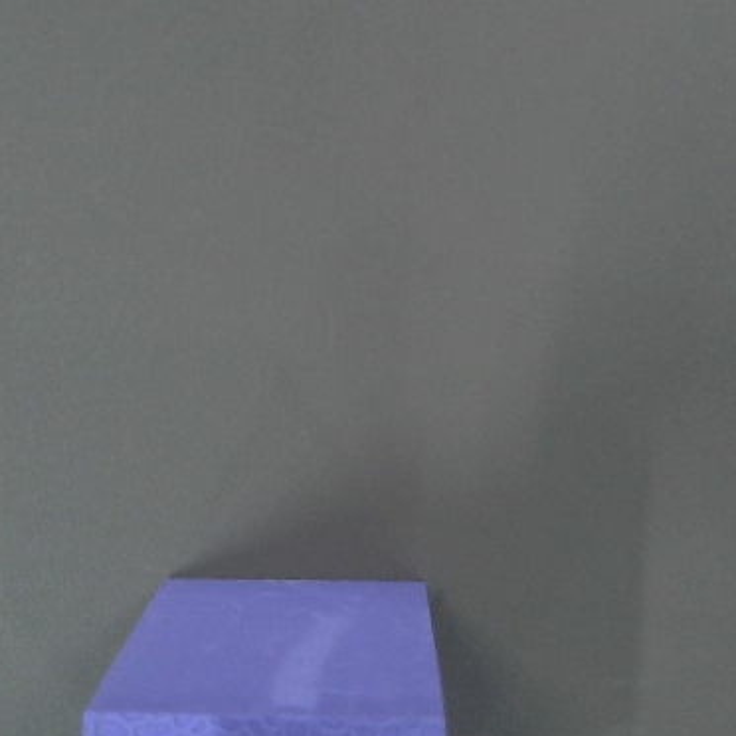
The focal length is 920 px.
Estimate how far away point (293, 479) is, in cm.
21.2
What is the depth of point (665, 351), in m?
0.207
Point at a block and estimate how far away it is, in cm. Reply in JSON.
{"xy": [248, 683], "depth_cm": 16.5}
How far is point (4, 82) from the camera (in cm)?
20.5
